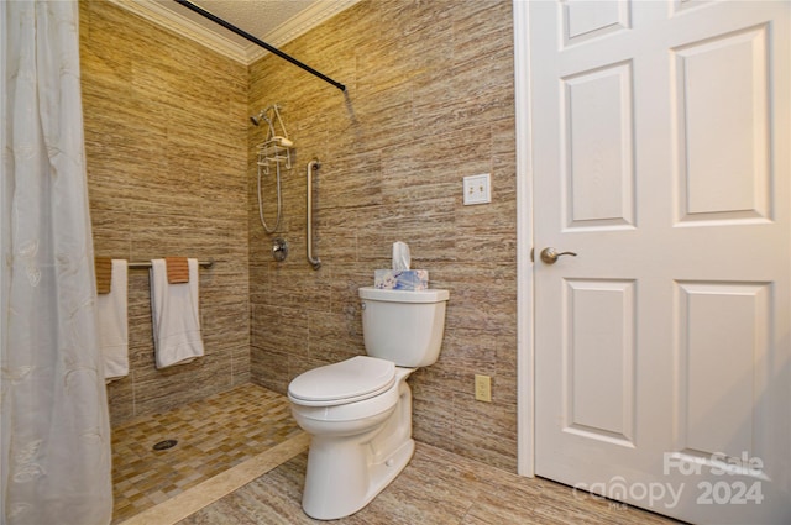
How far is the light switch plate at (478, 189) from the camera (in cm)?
154.9
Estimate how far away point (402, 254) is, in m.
1.691
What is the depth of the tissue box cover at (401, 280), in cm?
162.4
